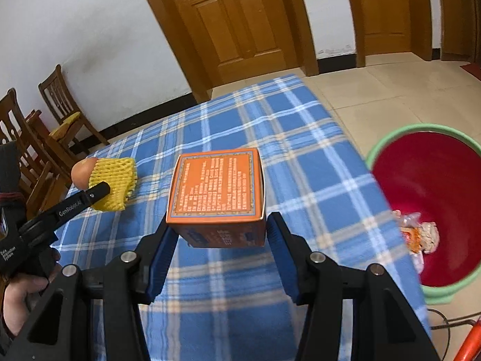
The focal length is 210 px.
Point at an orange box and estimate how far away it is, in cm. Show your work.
Location: (216, 204)
Endpoints: (168, 200), (263, 196)
Size in the image = sqrt((263 - 168)^2 + (200 - 196)^2) = 95 px
Physical size: about 4.7 cm
Depth = focal length * physical size / size in the image = 210 * 4.7 / 95 = 10.4 cm
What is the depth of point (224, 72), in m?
1.666
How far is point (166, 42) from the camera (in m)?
1.277
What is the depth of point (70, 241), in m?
0.285
